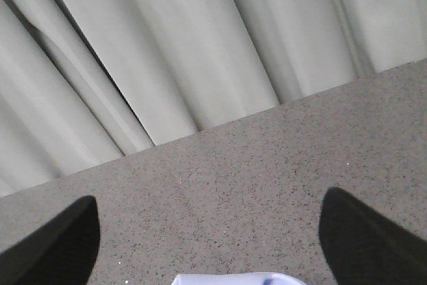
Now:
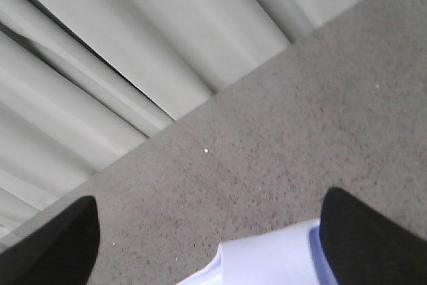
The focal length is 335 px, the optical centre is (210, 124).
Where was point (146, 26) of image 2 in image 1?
[154, 53]
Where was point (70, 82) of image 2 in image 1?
[65, 83]
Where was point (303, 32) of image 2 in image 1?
[292, 97]
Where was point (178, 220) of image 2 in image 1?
[136, 244]
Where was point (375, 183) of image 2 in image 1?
hidden
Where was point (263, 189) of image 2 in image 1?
[227, 233]
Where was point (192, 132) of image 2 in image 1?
[170, 161]
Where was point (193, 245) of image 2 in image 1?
[147, 272]
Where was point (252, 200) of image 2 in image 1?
[215, 241]
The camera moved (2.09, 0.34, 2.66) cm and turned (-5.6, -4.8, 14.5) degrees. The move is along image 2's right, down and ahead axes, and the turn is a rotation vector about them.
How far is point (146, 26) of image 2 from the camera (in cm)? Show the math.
In image 1: (154, 53)
Lens distortion: small
With the camera's turn undone = (154, 53) rotated by (5.6, 4.8, -14.5) degrees = (161, 33)
Shift in x = 161 - 146 = 15 px
Pixels from centre = 161 - 210 = -49 px
Depth = (focal length * move right - pixels from centre * move ahead) / shift = (335 * 2.09 - (-49) * 2.66) / 15 = (700.15 - (-130.34)) / 15 = 830.49 / 15 = 55.4 cm
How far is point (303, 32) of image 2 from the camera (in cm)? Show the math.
In image 1: (292, 97)
Lens distortion: small
With the camera's turn undone = (292, 97) rotated by (5.6, 4.8, -14.5) degrees = (310, 39)
Shift in x = 310 - 303 = 7 px, too small to triangulate
Depth ≈ 55.8 cm
